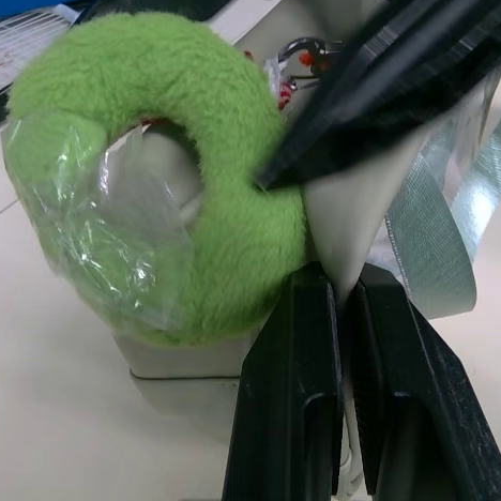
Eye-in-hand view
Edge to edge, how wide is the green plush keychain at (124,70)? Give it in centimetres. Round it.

6 cm

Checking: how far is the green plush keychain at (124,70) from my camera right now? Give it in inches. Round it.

4 in

